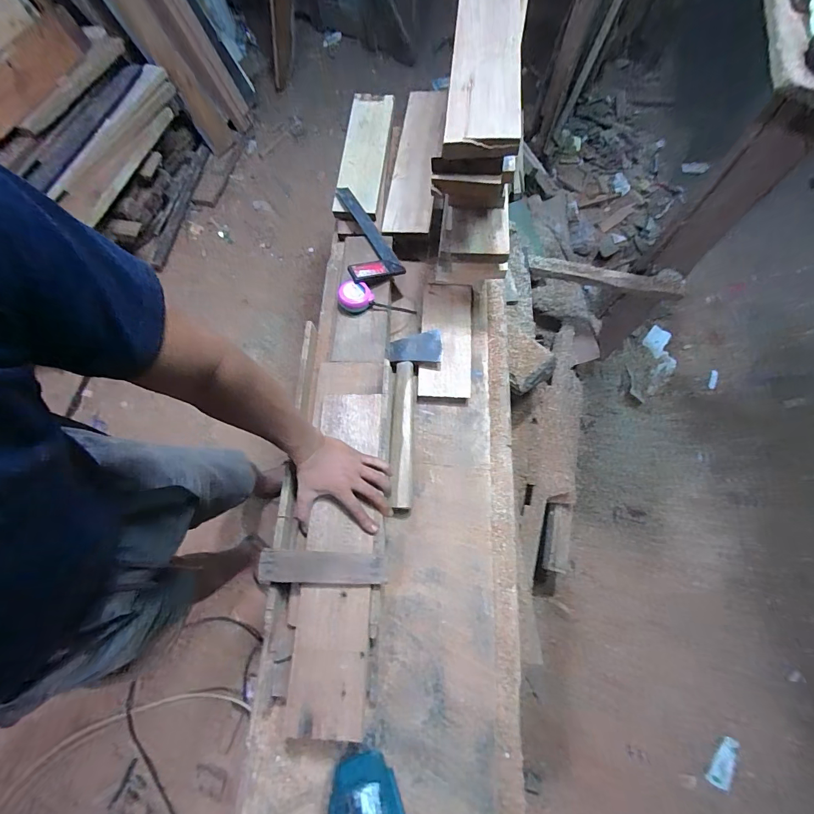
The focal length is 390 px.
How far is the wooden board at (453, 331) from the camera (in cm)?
82.5
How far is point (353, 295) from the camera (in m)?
0.79
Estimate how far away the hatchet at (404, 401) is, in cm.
75.4
